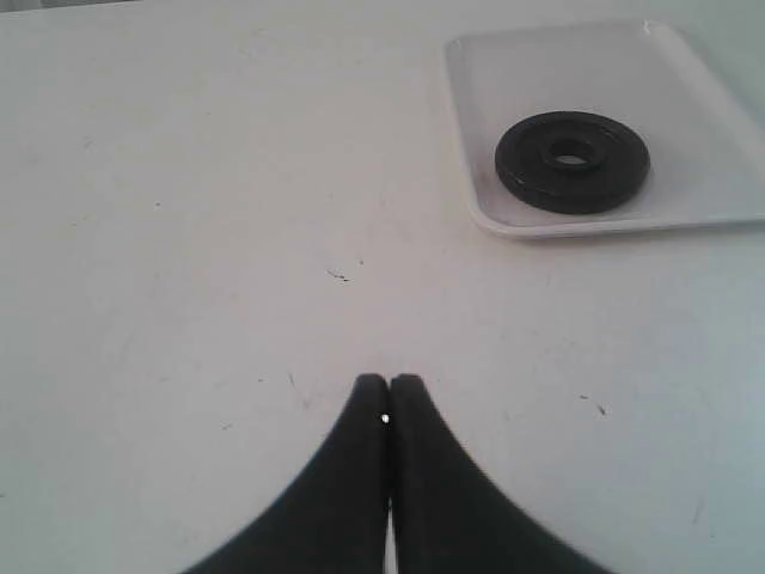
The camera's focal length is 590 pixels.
Question: Is the gripper going to be short of the black plate @ (573, 162) even after moving 70cm in the direction it points?
Answer: nope

Question: fingers to the pale tray @ (705, 108) how far
Answer: 40.1cm

Question: Where does the black plate @ (573, 162) sit laterally compared with the fingertips?
Answer: right 12.1cm

